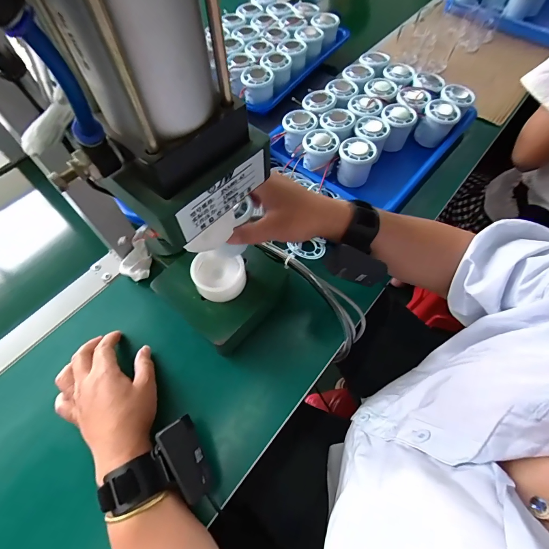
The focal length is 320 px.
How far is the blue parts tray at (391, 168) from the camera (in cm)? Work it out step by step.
Edges: (270, 135), (476, 118)
Physical size ≈ 35.2 cm
Size in pixels = sqrt((476 - 270)^2 + (135 - 118)^2) = 207 px
Distance from the camera = focal length * physical size / size in pixels = 320 * 35.2 / 207 = 54.4 cm
